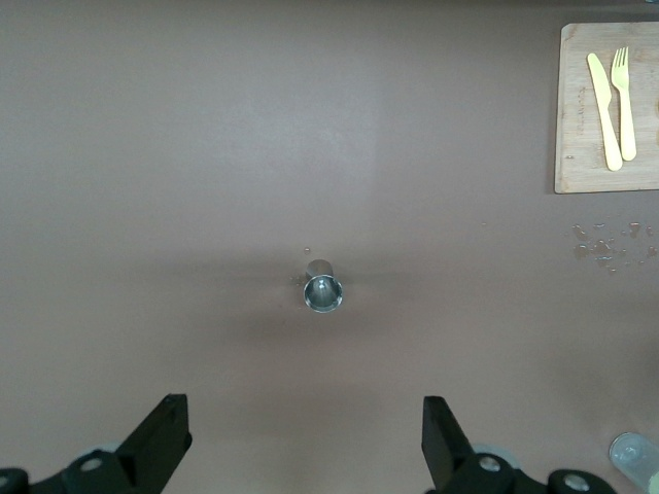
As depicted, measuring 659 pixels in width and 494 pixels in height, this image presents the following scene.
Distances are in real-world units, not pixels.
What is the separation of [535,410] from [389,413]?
25.4cm

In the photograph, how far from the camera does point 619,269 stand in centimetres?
64.1

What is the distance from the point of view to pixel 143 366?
0.60m

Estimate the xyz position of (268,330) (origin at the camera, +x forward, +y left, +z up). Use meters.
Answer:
(0.606, 0.098, -0.121)

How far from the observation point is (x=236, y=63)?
53.5cm

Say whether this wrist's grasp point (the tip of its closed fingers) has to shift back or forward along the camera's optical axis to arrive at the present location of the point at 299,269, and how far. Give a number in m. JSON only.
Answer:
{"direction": "forward", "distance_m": 0.429}

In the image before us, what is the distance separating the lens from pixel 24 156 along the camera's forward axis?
531 millimetres

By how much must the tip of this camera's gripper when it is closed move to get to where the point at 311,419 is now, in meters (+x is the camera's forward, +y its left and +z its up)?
(0.475, 0.024, -0.208)

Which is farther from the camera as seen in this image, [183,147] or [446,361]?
[446,361]

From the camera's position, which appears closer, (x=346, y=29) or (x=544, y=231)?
(x=346, y=29)

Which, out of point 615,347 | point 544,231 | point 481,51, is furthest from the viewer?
point 615,347

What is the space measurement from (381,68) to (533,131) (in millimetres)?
245

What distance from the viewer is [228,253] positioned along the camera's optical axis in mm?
579

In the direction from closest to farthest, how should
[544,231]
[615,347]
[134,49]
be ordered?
[134,49]
[544,231]
[615,347]

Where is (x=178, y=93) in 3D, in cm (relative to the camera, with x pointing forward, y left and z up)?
(53.5, 20.8, 21.4)

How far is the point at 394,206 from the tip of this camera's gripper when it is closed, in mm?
456

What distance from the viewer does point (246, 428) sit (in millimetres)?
631

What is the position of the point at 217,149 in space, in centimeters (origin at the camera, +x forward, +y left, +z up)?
(55.2, 16.0, 14.1)

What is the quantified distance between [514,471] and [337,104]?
528 millimetres

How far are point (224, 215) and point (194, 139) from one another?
4.40 inches

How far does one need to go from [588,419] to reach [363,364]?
414mm

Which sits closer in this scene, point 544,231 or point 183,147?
point 183,147

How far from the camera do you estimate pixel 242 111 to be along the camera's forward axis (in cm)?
54.7

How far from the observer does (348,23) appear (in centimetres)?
53.9

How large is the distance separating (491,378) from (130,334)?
1.879 ft

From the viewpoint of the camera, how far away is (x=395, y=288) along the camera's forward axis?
61.3 cm

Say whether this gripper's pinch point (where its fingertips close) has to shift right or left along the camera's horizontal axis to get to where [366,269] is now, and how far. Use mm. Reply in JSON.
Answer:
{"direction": "right", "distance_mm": 60}
